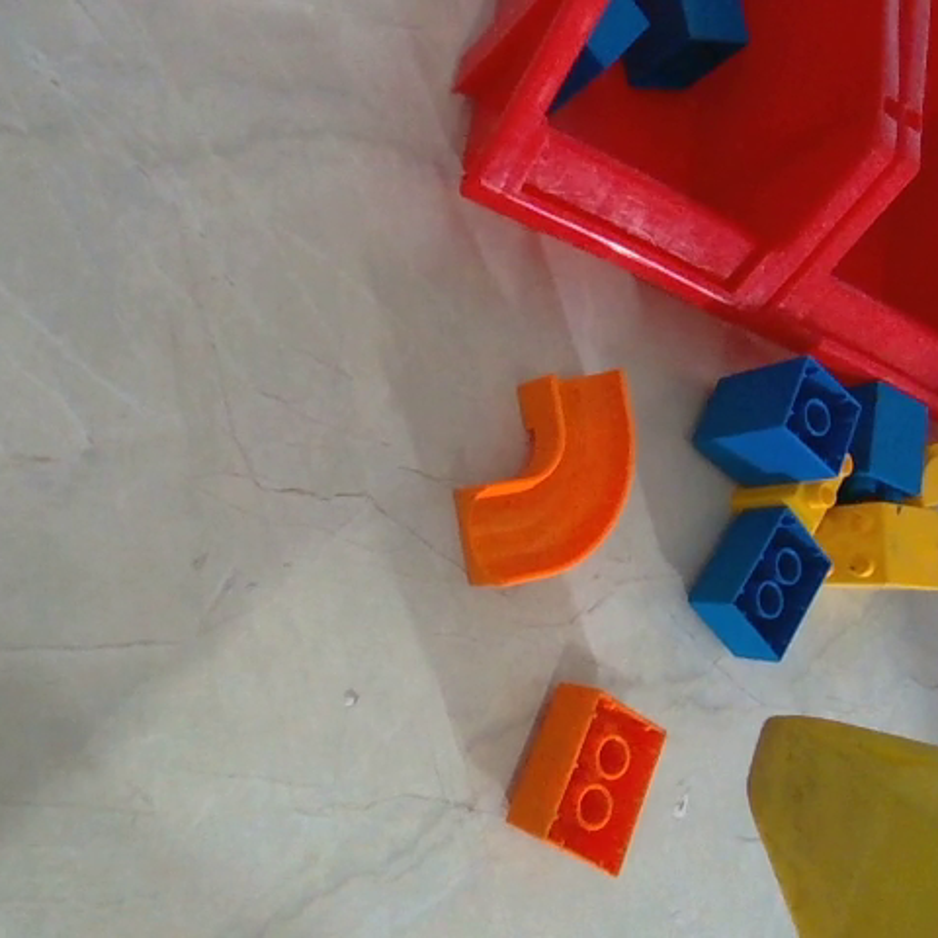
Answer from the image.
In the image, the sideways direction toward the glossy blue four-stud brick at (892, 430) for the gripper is right.
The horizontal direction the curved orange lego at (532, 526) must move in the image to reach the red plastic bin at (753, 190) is right.
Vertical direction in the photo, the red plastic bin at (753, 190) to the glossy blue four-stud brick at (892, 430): down.
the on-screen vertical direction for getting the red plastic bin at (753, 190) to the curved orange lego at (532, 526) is down
